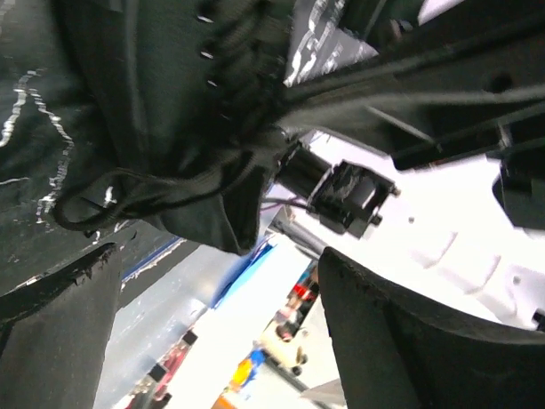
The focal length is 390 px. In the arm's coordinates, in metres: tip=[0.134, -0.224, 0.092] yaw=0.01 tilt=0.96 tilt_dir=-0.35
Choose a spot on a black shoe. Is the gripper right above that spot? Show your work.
Black shoe: pixel (180, 46)
Spot straight below the gripper: (77, 143)
Offset right in the image ≈ 0.037 m
Offset up in the image ≈ 0.045 m
Image right, in the arm's axes = (cos(yaw), sin(yaw)) = (cos(0.01), sin(0.01)) = (1.000, 0.010)
Image up, in the arm's axes = (-sin(yaw), cos(yaw)) = (-0.010, 1.000)
Move = offset right * image right + offset up * image up = 0.037 * (1.000, 0.010) + 0.045 * (-0.010, 1.000) = (0.037, 0.045) m
New position = tip + move = (0.134, -0.224) + (0.037, 0.045) = (0.171, -0.179) m
Distance to move = sqrt(0.037^2 + 0.045^2) = 0.058 m
Lined up (within 0.02 m)? 0.058 >= 0.02, so no
